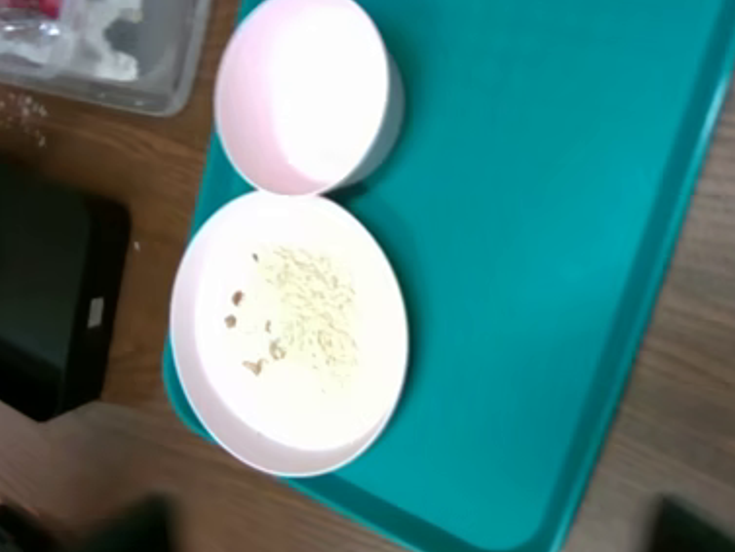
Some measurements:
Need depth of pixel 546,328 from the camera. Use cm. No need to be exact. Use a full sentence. Looking through the camera, pixel 546,328 is about 35 centimetres away.
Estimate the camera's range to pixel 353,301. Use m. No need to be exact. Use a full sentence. The camera is separated from pixel 353,301 by 0.40 metres.
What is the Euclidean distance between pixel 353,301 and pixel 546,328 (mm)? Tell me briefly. Straight-line distance, pixel 353,301 to pixel 546,328: 120 millimetres.
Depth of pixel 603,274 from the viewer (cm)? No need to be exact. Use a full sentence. Pixel 603,274 sits 33 centimetres from the camera.
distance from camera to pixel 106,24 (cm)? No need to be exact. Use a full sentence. From the lens, pixel 106,24 is about 47 centimetres away.
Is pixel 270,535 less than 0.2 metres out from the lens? No
